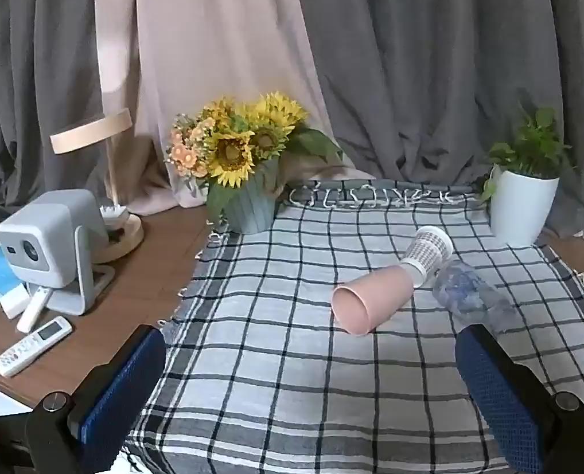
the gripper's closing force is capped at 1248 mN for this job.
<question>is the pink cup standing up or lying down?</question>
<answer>it's lying on its side.</answer>
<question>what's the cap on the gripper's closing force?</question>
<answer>it's capped at 1248 mN.</answer>
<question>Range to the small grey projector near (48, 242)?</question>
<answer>17.5 inches.</answer>
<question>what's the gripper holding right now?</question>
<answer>nothing, it's empty</answer>
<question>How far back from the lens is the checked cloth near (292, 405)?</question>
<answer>14.8 inches.</answer>
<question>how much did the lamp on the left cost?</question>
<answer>can't tell from the photo</answer>
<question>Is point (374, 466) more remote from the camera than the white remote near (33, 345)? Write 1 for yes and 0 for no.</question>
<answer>0</answer>
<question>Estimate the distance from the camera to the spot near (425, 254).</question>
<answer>20.7 inches.</answer>
